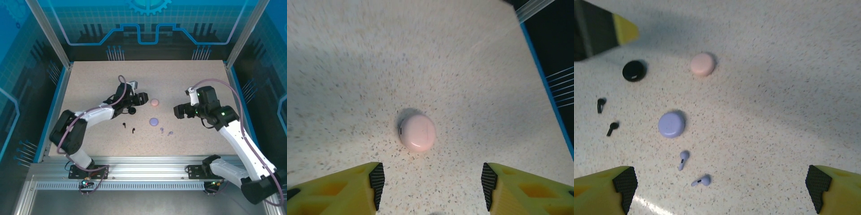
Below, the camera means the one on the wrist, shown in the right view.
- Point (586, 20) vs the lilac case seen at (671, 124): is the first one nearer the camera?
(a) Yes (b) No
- (a)
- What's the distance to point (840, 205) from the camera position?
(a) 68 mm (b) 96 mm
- (a)
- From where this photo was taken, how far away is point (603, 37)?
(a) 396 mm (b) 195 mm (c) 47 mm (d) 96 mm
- (b)
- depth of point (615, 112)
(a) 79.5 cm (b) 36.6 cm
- (b)
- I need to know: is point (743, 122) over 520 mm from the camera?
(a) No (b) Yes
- (a)
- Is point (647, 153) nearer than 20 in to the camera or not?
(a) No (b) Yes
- (b)
